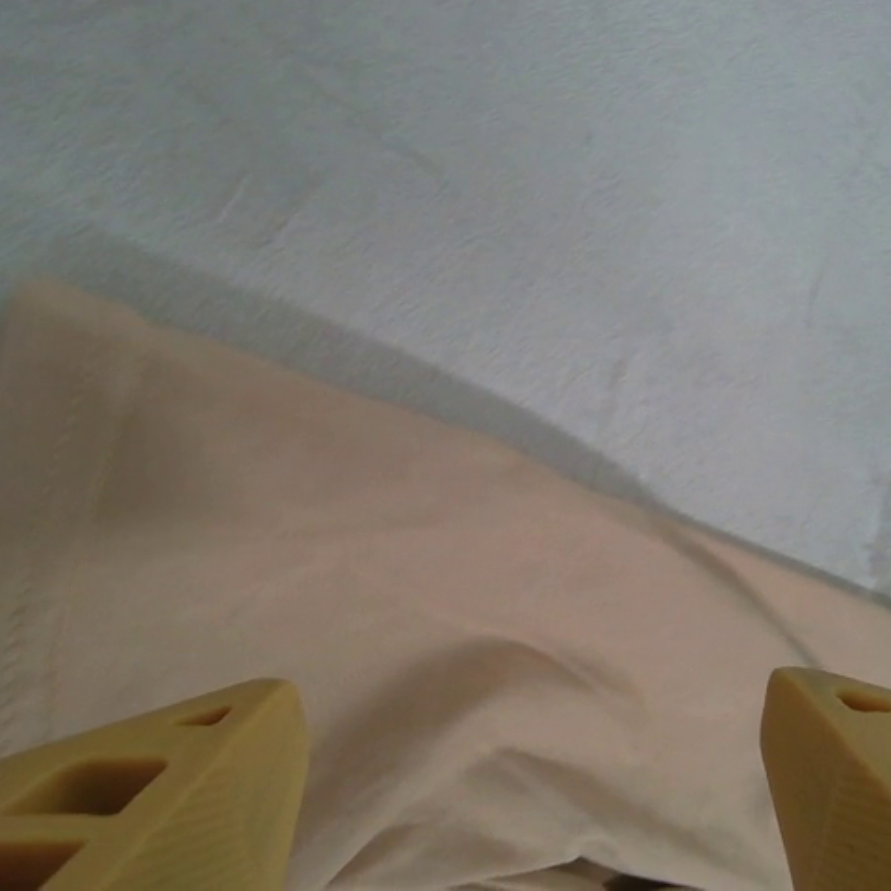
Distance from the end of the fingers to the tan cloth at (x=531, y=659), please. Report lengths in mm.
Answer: 78
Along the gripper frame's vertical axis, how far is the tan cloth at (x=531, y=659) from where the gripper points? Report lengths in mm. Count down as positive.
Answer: 49
